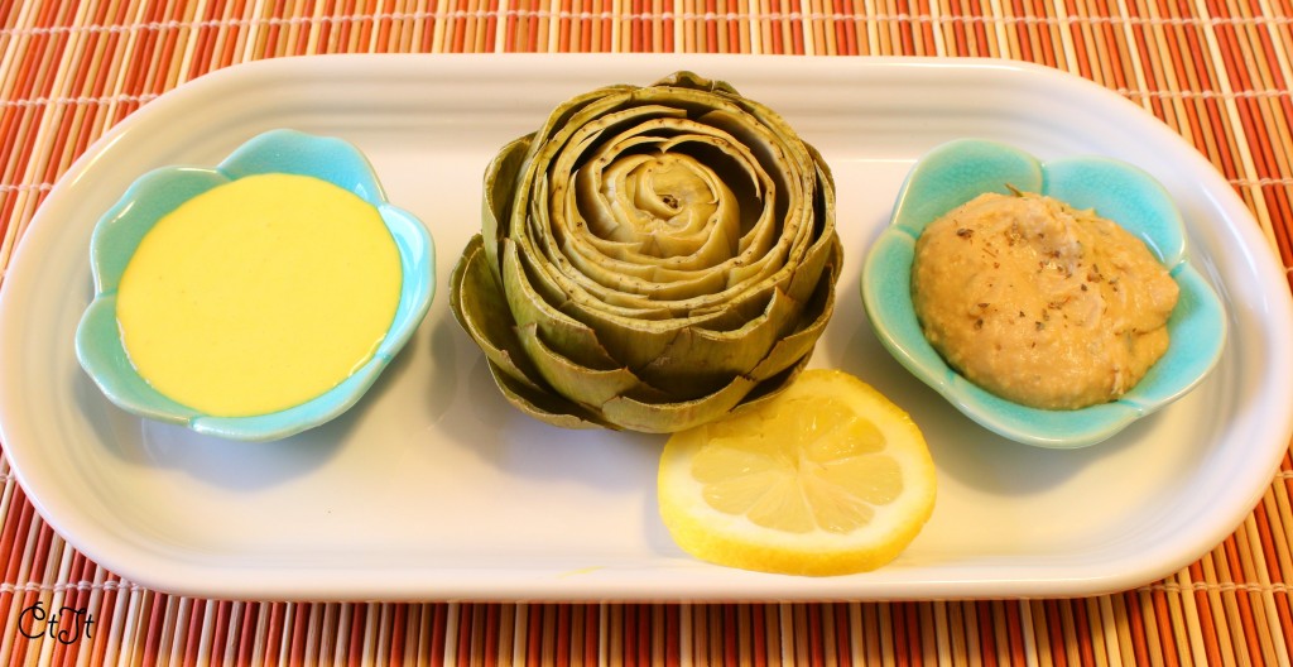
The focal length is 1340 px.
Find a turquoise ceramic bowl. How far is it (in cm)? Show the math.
Location: (1073, 188)
Endpoints: (893, 222), (1219, 354)
Size in pixels = √((1219 − 893)² + (354 − 222)²) = 352 px
Real size ≈ 8.4 cm
Distance from the camera = focal length × real size / size in pixels = 1340 × 8.4 / 352 = 32.0 cm
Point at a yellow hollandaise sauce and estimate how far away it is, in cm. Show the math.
Location: (259, 294)
Endpoints: (124, 344), (393, 243)
Size in pixels = √((393 − 124)² + (344 − 243)²) = 287 px
Real size ≈ 6.8 cm
Distance from the camera = focal length × real size / size in pixels = 1340 × 6.8 / 287 = 31.7 cm
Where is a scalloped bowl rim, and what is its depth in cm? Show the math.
Location: (183, 188)
Endpoints: (75, 339), (414, 217)
Size in pixels = √((414 − 75)² + (339 − 217)²) = 360 px
Real size ≈ 8.5 cm
Distance from the camera = focal length × real size / size in pixels = 1340 × 8.5 / 360 = 31.6 cm
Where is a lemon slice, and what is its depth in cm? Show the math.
Location: (801, 481)
Endpoints: (658, 499), (932, 462)
Size in pixels = √((932 − 658)² + (499 − 462)²) = 276 px
Real size ≈ 6.0 cm
Distance from the camera = focal length × real size / size in pixels = 1340 × 6.0 / 276 = 29.1 cm
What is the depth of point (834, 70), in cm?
35.5
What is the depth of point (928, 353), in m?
0.310
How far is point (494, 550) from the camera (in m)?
0.301
